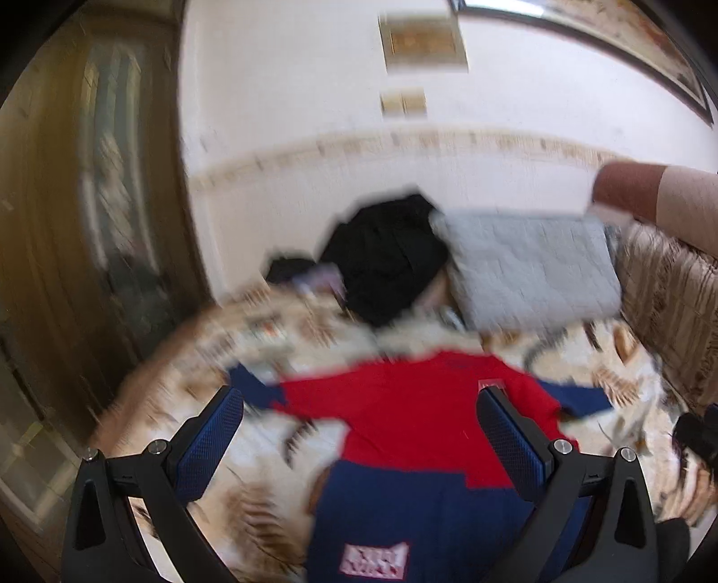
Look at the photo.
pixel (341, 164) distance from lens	993mm
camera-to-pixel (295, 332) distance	740mm
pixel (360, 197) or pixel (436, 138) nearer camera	pixel (436, 138)
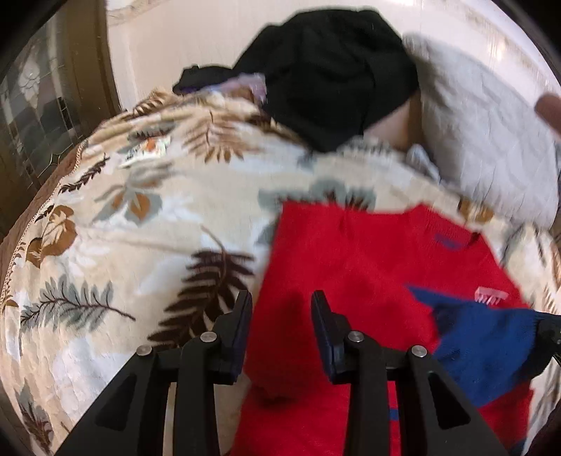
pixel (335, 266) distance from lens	178mm
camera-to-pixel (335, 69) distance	296mm
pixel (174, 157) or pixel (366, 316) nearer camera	pixel (366, 316)
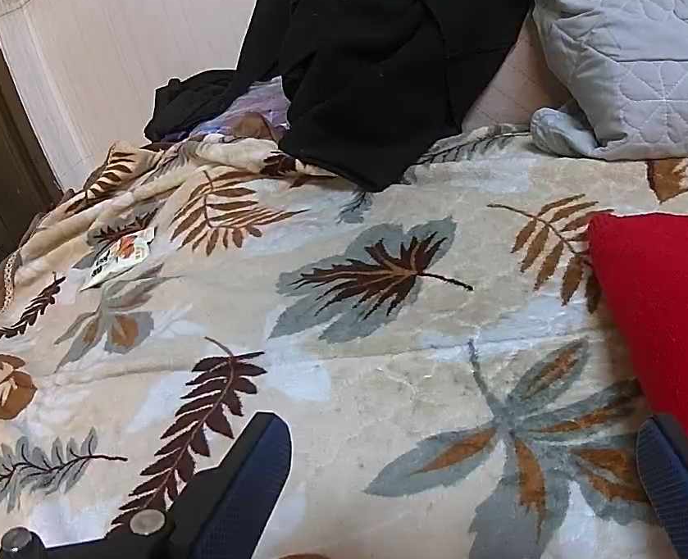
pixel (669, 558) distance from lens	160mm
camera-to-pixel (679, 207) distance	334mm
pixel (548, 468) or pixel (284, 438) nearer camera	pixel (284, 438)
